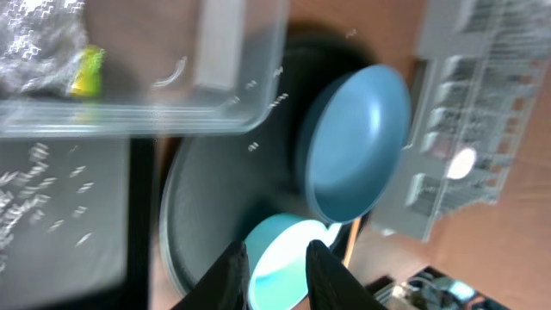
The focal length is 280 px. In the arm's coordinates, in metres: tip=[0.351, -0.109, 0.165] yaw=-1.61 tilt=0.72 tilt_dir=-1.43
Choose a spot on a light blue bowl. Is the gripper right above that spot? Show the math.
Light blue bowl: pixel (353, 137)
Where the gripper would land: (135, 143)
Offset right in the picture ≈ 0.287 m
Offset up in the picture ≈ -0.046 m (as if seen from straight overhead; perspective puts the point's pixel above the landing spot)
Picture right, in the arm's axes = (cos(yaw), sin(yaw)) = (cos(-1.61), sin(-1.61)) = (-0.039, -0.999)
Picture up, in the arm's axes = (-sin(yaw), cos(yaw)) = (0.999, -0.039)
Move = offset right · picture right + offset up · picture up = 0.287 · (-0.039, -0.999) + (-0.046) · (0.999, -0.039) = (-0.057, -0.285) m
Goal = tip + move = (0.351, -0.109) + (-0.057, -0.285) = (0.294, -0.394) m
Distance to move = √((-0.057)² + (-0.285)²) = 0.291 m
Lined up (within 0.02 m)? 0.291 ≥ 0.02, so no
